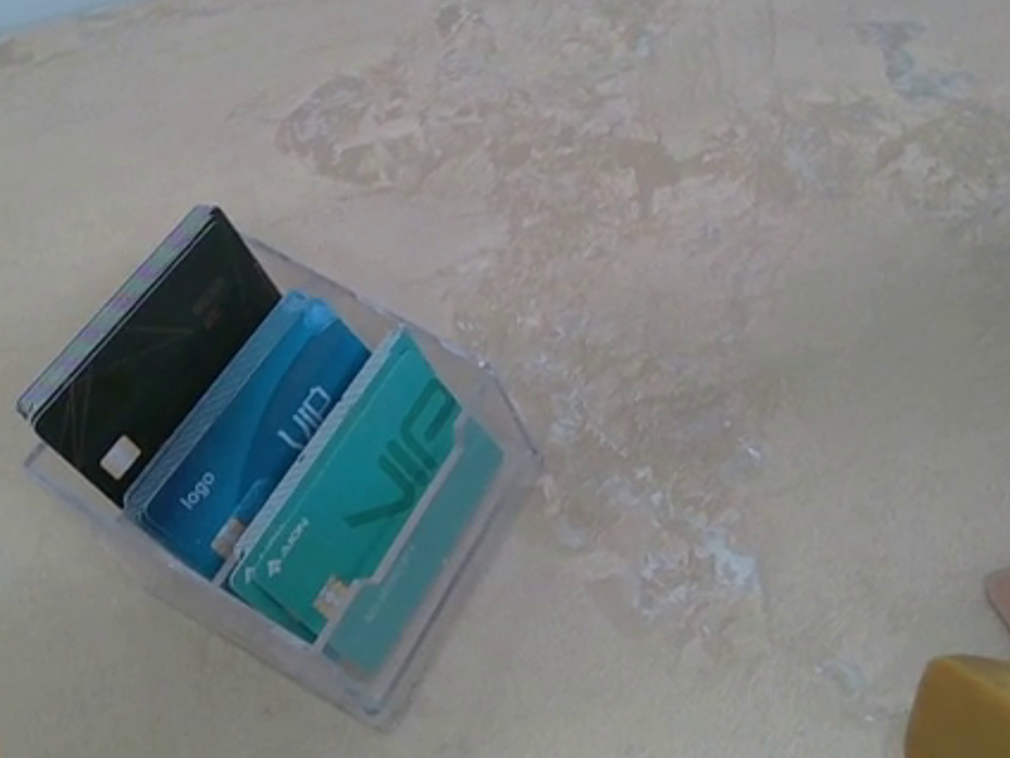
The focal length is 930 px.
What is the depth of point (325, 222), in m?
0.395
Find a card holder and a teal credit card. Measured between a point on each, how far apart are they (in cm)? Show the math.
Card holder: pixel (375, 647), depth ≈ 28.0 cm
Teal credit card: pixel (358, 530), depth ≈ 27.8 cm
Offset in the image plane ≈ 3.6 cm
Depth offset = 28.0 − 27.8 = 0.2 cm
Distance = √(offset in the image plane² + depth offset²) = √(3.6² + 0.2²) = 3.6 cm
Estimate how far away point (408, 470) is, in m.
0.290
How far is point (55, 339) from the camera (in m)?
0.374
